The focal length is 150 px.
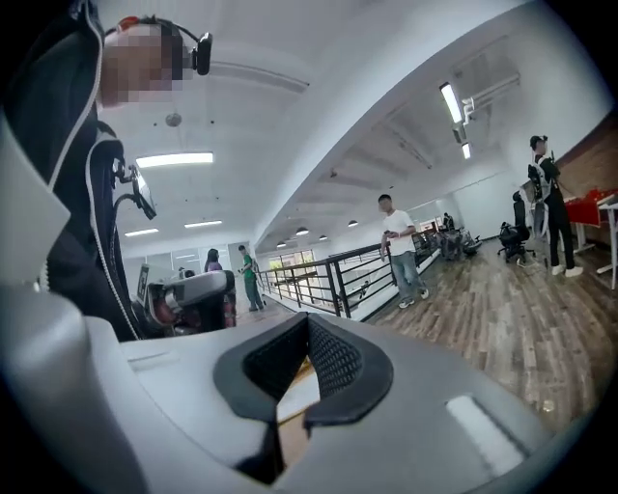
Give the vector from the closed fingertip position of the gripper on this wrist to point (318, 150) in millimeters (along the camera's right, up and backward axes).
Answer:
(110, 1157, -1527)

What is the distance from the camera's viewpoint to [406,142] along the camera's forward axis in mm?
3147

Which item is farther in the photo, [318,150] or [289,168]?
[289,168]

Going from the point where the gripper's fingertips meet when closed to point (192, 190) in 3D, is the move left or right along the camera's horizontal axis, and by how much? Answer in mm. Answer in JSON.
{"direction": "left", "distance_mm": 3354}

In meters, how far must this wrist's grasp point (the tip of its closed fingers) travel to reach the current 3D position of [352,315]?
2.246

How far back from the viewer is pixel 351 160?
3899mm

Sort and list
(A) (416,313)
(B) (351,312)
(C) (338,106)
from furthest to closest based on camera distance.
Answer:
(B) (351,312) > (A) (416,313) > (C) (338,106)

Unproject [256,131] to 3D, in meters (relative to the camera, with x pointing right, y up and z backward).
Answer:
(-1.041, 2.099, -2.364)

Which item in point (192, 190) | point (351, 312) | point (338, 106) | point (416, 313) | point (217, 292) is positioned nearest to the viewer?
point (217, 292)

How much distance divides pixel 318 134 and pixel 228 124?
1.792 metres

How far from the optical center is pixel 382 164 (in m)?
4.289

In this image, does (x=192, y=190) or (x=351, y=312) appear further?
(x=192, y=190)

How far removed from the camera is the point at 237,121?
200.5cm

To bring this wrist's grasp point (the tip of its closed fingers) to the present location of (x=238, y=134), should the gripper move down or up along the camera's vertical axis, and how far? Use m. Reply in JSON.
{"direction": "up", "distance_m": 2.085}

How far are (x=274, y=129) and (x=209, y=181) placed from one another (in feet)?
7.564

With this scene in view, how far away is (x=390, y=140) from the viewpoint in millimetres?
3092

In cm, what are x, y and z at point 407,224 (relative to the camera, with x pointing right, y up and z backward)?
(135.0, 20.6, -178.0)

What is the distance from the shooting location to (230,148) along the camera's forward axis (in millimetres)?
2552

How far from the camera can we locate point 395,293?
2342mm

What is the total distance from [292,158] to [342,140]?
1225mm

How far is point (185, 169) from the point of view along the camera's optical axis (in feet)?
8.502

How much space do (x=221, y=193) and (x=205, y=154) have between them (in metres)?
2.678

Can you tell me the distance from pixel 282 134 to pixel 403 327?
3.638 meters

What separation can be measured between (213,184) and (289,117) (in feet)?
9.133

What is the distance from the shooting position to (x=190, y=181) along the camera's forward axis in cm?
304.4

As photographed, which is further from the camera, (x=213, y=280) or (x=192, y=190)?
(x=192, y=190)

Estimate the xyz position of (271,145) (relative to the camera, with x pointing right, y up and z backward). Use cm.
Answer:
(-83.0, 206.0, -280.9)
